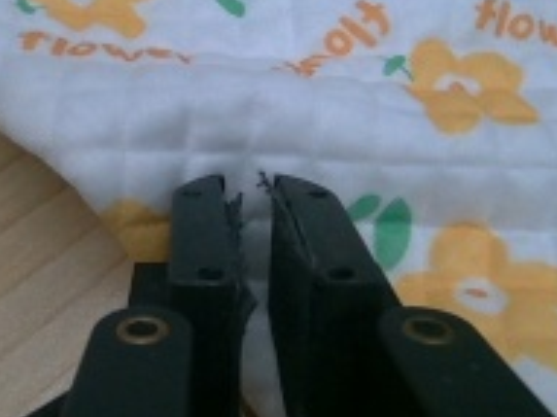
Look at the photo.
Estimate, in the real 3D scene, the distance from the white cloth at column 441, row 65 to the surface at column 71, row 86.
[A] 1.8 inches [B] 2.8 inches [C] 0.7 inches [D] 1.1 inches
B
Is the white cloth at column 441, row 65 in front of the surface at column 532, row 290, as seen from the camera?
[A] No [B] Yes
A
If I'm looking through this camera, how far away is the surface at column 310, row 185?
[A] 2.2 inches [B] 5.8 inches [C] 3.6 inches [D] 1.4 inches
C
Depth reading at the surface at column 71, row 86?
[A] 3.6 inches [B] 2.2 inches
A
